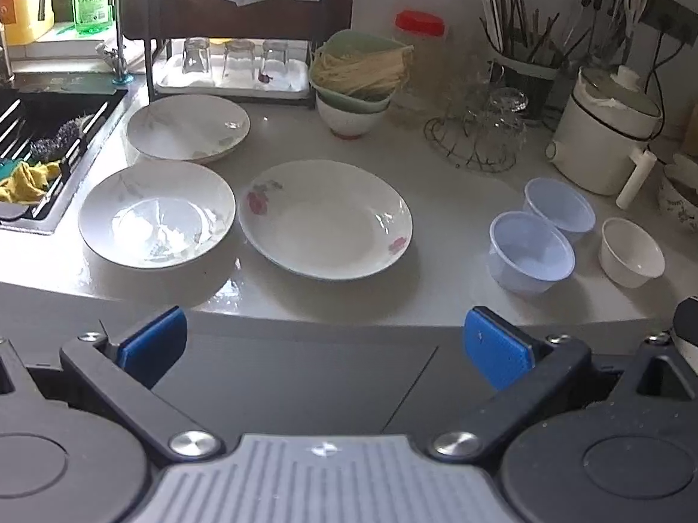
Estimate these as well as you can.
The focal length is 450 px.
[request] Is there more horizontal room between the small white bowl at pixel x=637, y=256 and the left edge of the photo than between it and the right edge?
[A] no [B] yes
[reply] B
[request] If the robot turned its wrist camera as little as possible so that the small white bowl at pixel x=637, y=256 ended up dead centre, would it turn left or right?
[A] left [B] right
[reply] B
